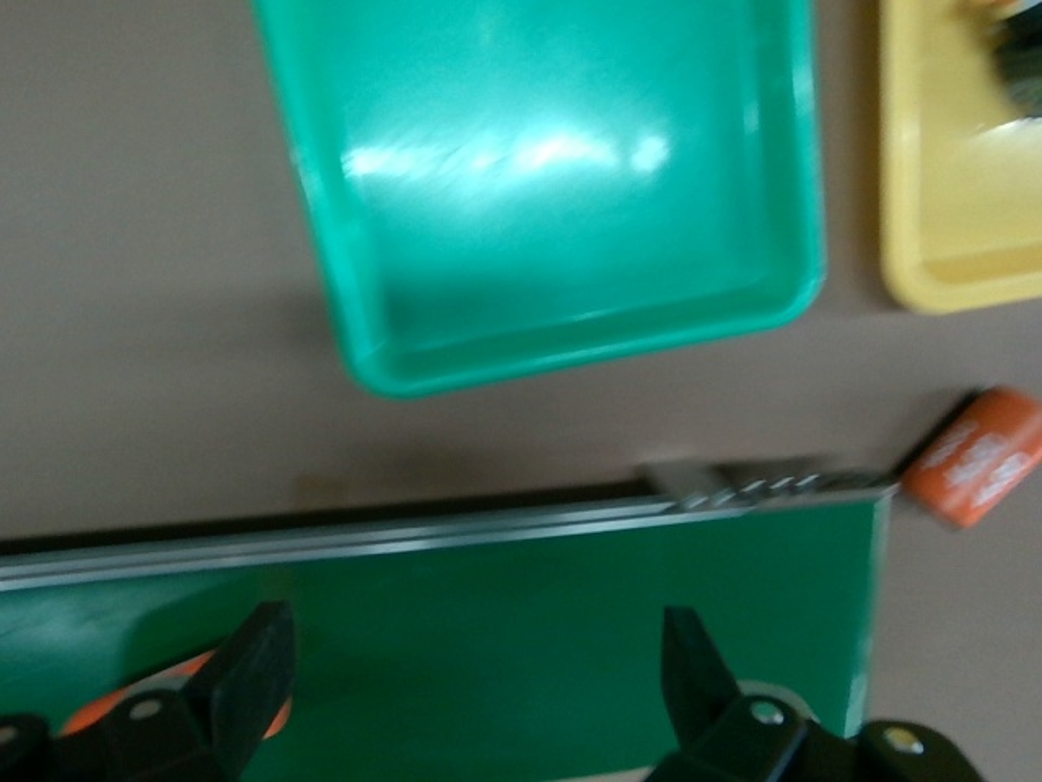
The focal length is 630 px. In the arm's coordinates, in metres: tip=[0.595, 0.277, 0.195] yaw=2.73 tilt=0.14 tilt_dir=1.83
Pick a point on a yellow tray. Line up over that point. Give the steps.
Yellow tray: pixel (961, 150)
Where the gripper would land: (472, 422)
Offset right in the image ~ 0.270 m
Offset up in the image ~ 0.146 m
Image right, in the arm's axes = (cos(yaw), sin(yaw)) = (cos(2.73), sin(2.73)) = (-0.916, 0.400)
Image up, in the arm's axes = (-sin(yaw), cos(yaw)) = (-0.400, -0.916)
Move = offset right * image right + offset up * image up = 0.270 * (-0.916, 0.400) + 0.146 * (-0.400, -0.916) = (-0.306, -0.026) m
Goal = tip + move = (0.595, 0.277) + (-0.306, -0.026) = (0.289, 0.251) m
Distance to move = sqrt((-0.306)**2 + (-0.026)**2) = 0.307 m
Lined up to begin with (within 0.02 m)? 0.307 >= 0.02, so no
